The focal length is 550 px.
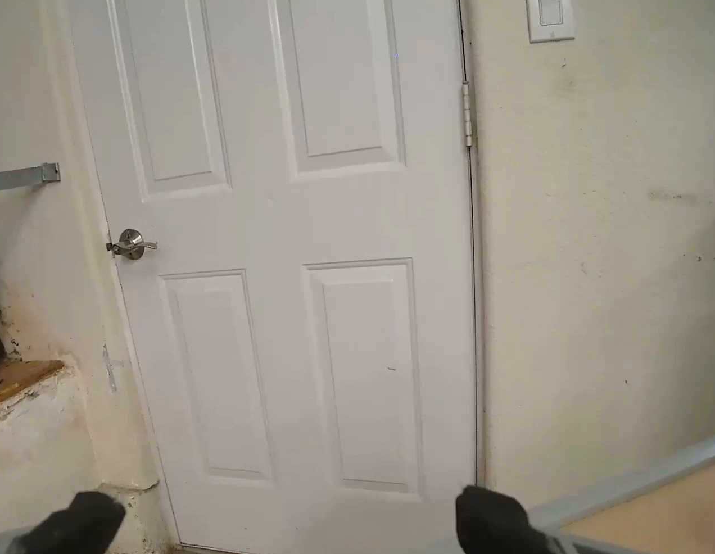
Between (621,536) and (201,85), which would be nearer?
(621,536)

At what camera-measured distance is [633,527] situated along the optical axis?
0.935ft

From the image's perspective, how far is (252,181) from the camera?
1119mm

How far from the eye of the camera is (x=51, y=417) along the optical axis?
3.924ft

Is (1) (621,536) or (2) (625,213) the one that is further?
(2) (625,213)

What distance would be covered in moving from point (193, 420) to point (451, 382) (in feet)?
2.09

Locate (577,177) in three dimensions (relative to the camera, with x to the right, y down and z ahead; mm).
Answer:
(357, -164, 927)

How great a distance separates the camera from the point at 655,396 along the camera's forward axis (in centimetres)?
95.4

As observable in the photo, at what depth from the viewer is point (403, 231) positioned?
1.06 metres

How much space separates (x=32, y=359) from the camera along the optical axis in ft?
4.37

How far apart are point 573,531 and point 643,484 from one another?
65mm

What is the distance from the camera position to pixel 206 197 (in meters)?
1.15

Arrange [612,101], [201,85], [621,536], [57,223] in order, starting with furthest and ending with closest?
[57,223] → [201,85] → [612,101] → [621,536]

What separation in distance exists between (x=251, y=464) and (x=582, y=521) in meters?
1.10

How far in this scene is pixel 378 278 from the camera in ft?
3.58

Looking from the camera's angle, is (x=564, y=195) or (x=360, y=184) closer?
(x=564, y=195)

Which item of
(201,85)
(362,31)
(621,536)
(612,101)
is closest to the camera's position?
(621,536)

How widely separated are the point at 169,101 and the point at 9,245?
1.909 feet

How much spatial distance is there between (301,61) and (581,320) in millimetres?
682

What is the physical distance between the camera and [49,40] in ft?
3.73

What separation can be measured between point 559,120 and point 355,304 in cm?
48.2

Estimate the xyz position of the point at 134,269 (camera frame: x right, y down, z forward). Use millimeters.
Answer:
(-512, -29, 1234)

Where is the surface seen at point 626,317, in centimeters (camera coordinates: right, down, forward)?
(45.8, 6.1, 94.4)
